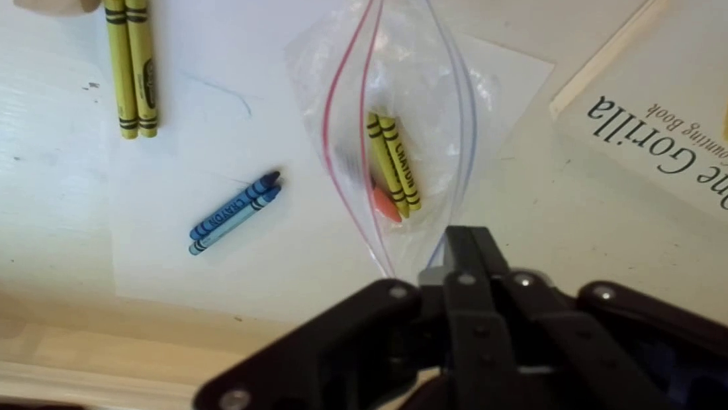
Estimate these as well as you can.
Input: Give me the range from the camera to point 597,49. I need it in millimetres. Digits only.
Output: 234
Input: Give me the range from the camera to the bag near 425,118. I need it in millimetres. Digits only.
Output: 265
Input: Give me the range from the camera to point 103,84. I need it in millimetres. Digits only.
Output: 254
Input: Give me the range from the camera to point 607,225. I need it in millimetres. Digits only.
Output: 323
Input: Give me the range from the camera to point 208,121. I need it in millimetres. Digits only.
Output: 269
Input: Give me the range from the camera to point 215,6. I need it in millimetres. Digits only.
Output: 224
